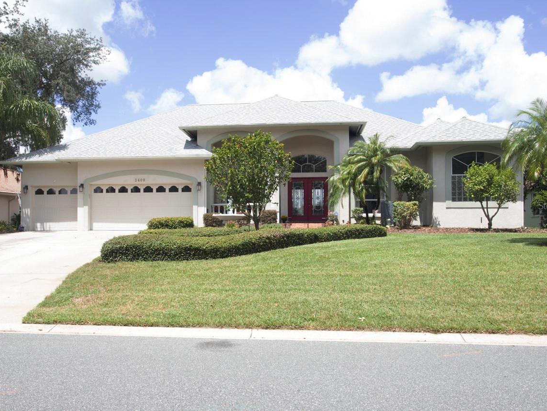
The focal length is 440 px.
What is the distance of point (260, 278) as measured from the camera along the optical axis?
927cm

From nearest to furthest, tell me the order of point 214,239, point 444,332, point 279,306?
point 444,332
point 279,306
point 214,239

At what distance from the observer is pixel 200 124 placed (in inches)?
835

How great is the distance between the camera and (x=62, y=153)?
21848 mm

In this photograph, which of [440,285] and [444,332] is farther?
[440,285]

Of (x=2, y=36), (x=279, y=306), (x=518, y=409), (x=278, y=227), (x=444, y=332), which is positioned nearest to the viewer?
(x=518, y=409)

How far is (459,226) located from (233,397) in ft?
59.0

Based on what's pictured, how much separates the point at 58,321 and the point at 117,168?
1579cm

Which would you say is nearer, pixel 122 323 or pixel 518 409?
pixel 518 409

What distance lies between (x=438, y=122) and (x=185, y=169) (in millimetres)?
12640

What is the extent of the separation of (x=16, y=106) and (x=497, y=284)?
2161 centimetres

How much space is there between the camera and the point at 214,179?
14768 millimetres

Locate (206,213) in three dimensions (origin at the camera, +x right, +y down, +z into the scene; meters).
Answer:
(-3.16, 0.36, 20.95)

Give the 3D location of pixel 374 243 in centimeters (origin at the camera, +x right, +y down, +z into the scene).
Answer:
(302, 114, 1326)

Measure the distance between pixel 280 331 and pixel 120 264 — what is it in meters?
6.18

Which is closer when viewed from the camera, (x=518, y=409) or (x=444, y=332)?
(x=518, y=409)

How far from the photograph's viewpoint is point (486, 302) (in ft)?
23.5

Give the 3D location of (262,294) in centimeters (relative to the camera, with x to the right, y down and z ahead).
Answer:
(-20, 160, 800)

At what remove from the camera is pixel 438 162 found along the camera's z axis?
66.1 feet

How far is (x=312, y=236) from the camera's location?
14.4 meters

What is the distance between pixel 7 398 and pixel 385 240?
11683 millimetres

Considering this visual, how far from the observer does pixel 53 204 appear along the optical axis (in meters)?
22.6

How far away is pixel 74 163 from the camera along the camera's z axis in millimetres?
22315
